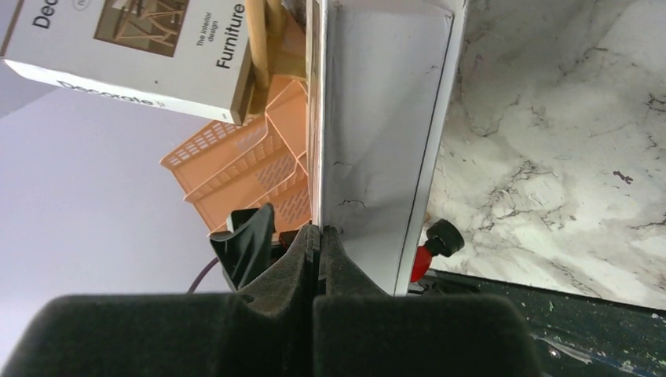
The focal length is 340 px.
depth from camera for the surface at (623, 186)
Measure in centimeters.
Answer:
18.4 cm
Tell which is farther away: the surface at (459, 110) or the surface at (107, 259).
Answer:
the surface at (107, 259)
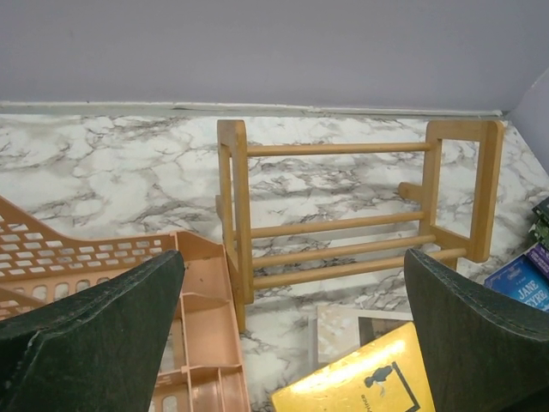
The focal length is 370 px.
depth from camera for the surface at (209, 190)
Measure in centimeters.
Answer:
61.9 cm
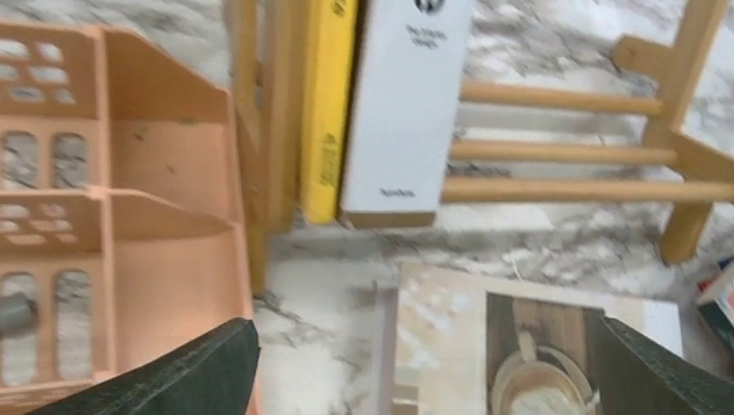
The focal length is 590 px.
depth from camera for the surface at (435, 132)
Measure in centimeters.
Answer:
24.2 cm
